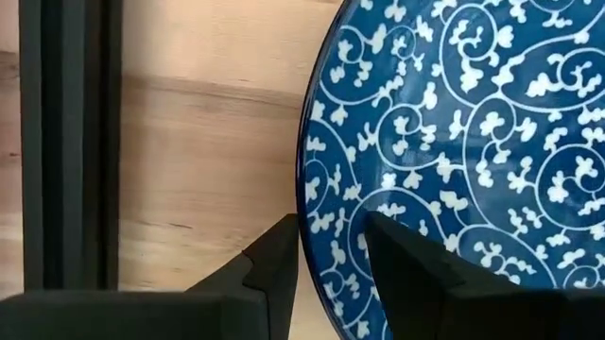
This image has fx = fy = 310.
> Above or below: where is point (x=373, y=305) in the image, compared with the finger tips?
In the image, point (x=373, y=305) is below the finger tips.
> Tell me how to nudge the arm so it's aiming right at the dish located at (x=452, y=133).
Go 4.3 centimeters to the right and 3.1 centimeters up.
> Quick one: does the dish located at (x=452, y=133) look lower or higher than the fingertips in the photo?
The dish located at (x=452, y=133) is higher in the photo.
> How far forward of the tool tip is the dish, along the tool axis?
Close to 1.3 centimeters.
